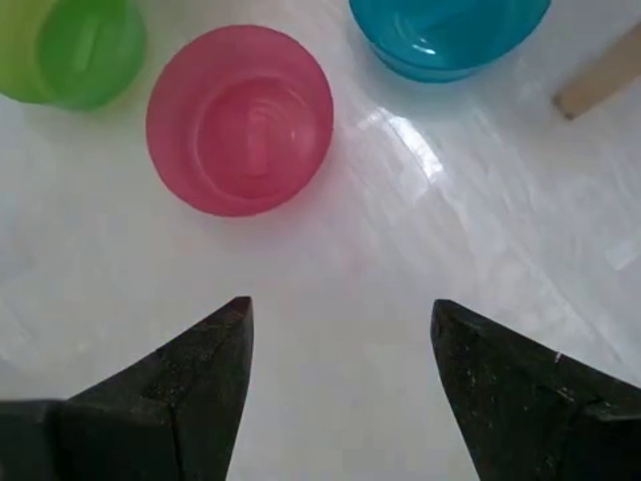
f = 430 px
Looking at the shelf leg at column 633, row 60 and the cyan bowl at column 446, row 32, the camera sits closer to the shelf leg.
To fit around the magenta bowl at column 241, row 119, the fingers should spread 12.5 centimetres.
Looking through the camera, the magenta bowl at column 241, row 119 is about 31.9 centimetres away.
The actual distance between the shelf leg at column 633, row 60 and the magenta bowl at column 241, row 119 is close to 23.8 centimetres.
